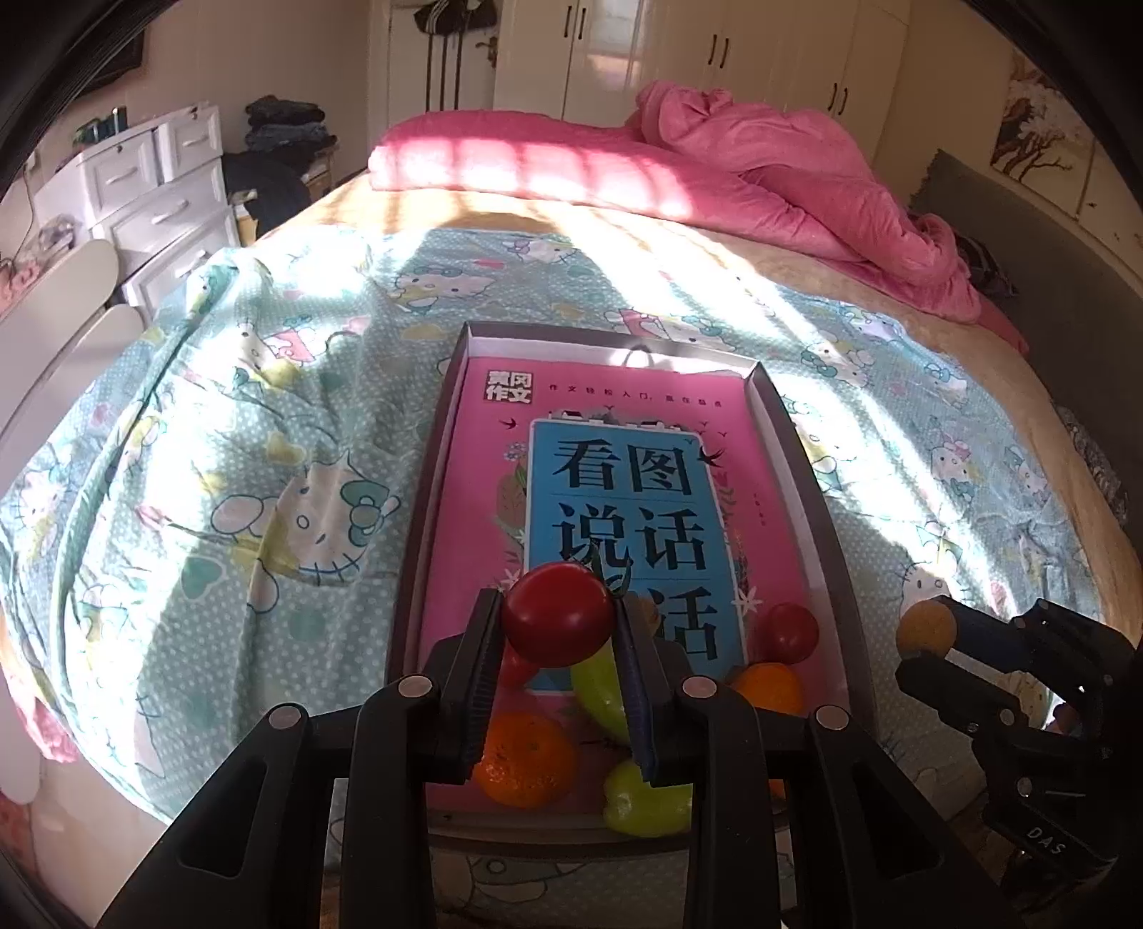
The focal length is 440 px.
If you push the shallow dark-rimmed tray at (789,457) toward the centre of the photo, on which side of it are you, right or left?
right

After turning this image 90 degrees to the right, is the shallow dark-rimmed tray at (789,457) in the top or bottom half?
bottom

